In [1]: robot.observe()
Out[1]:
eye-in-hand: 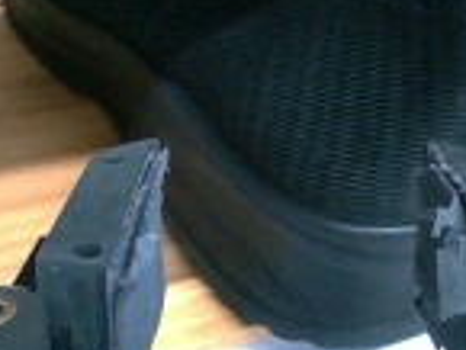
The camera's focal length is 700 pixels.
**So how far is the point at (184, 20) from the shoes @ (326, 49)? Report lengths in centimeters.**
5.3 cm

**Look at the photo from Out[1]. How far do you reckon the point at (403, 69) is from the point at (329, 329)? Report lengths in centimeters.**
6.6 cm

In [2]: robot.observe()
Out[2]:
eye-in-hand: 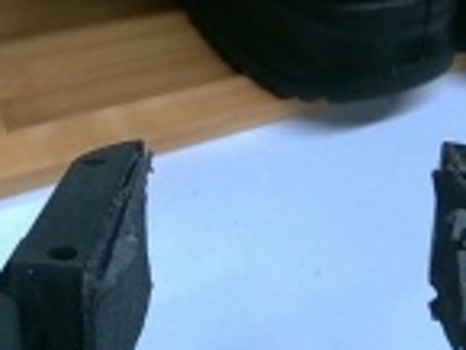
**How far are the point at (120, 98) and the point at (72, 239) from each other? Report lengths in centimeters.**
18.7 cm

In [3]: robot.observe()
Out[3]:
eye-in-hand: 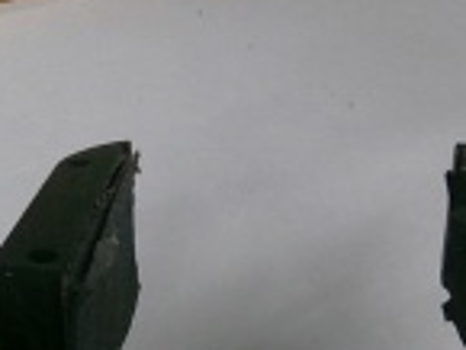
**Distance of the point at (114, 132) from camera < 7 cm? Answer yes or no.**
No

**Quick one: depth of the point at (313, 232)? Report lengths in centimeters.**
15.0 cm

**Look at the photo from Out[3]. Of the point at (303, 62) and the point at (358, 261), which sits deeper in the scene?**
The point at (303, 62)

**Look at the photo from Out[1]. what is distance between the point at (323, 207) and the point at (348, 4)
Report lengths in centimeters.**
4.4 cm

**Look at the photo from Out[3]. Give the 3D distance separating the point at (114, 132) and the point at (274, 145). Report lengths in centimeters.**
3.7 cm

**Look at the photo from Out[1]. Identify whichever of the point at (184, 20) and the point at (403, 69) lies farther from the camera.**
The point at (184, 20)

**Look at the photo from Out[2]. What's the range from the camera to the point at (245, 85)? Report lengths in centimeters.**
26.6 cm

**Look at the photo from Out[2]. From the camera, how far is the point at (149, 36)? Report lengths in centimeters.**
29.3 cm

